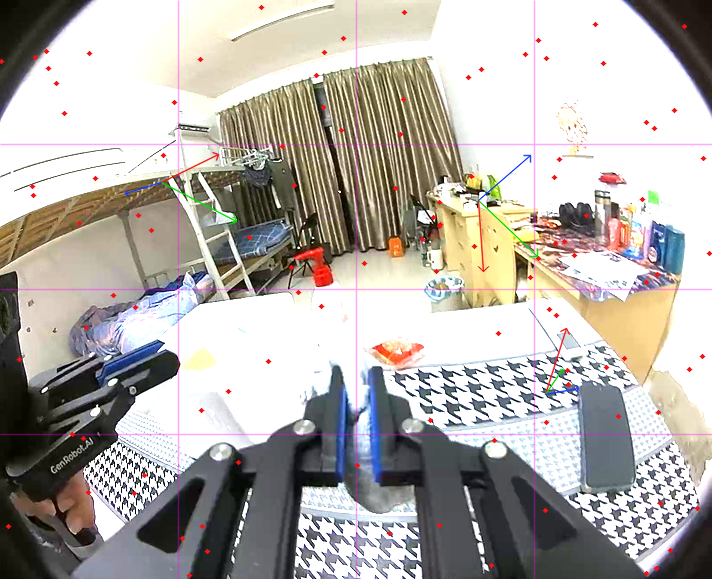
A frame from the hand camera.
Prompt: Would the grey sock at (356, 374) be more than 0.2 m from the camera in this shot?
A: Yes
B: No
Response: B

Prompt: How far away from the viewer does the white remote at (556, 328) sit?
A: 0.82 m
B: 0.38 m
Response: B

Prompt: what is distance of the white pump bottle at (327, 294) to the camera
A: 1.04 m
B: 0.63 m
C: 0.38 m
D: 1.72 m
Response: C

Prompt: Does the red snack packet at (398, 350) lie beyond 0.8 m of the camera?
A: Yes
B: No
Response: B

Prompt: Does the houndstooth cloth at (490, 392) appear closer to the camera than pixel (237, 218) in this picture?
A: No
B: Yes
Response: B

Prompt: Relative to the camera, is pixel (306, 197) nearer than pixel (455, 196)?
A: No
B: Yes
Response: A

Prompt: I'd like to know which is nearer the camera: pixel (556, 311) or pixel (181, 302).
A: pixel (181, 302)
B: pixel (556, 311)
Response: B

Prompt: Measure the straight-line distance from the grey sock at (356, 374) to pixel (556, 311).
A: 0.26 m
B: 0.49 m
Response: B

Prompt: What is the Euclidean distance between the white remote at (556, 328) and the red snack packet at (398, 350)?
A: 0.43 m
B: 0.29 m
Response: B

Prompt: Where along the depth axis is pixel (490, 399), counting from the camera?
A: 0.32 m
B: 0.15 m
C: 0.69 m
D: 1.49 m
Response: A

